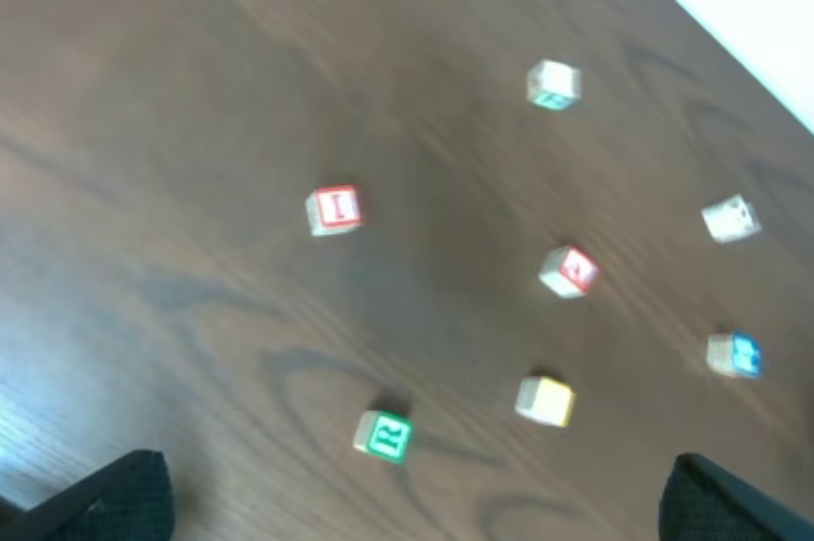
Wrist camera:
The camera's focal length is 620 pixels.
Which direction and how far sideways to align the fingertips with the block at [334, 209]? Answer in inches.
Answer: Around 2.3in to the left.
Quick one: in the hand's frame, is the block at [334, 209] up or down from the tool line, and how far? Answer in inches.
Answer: Move the gripper 3.5in down.
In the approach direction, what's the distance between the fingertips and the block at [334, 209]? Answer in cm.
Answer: Roughly 35.7cm.
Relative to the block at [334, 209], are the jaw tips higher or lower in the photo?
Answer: The jaw tips are lower in the photo.
